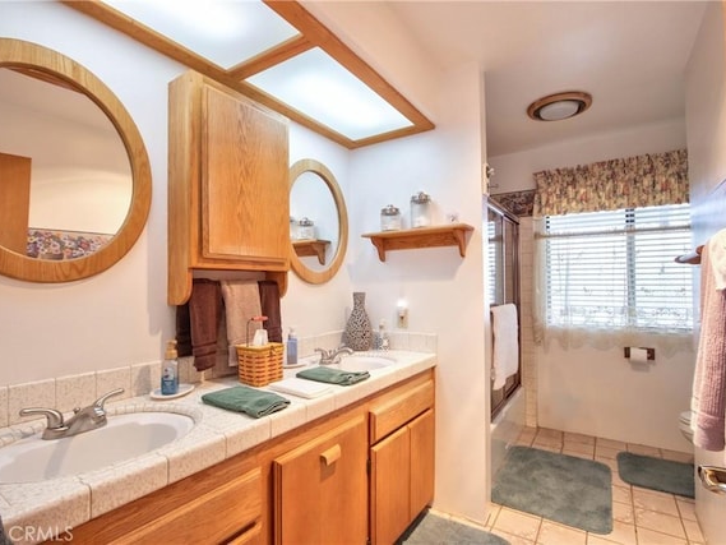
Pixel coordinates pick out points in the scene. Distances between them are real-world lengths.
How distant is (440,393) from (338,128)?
1.69 metres

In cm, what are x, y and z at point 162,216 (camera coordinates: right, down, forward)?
(-78, -22, 145)

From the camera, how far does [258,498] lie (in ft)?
3.64

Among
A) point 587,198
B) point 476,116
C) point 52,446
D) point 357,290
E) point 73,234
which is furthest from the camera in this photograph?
point 587,198

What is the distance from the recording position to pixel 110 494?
774 mm

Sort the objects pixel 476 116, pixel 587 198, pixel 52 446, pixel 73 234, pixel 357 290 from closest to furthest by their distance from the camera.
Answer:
pixel 52 446
pixel 73 234
pixel 476 116
pixel 357 290
pixel 587 198

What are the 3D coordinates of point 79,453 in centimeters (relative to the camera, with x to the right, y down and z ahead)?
(-82, 53, 107)

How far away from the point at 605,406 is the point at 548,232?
148 centimetres

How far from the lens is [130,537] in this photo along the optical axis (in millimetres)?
817

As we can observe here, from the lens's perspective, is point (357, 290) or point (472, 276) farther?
point (357, 290)

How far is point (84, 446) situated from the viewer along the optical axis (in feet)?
3.56

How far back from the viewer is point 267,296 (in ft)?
5.90

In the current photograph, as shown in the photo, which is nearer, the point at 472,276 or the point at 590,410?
the point at 472,276

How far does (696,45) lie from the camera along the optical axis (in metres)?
1.89

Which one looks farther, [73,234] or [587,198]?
[587,198]

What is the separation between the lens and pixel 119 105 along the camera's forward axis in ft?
4.34

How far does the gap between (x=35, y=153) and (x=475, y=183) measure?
1.90 meters

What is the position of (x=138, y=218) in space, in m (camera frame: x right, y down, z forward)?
(-0.83, -0.20, 1.37)

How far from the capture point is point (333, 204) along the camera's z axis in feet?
7.88

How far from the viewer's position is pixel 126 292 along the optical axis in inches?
53.0

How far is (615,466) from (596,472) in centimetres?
21

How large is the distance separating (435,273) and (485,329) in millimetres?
420

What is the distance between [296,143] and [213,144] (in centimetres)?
74
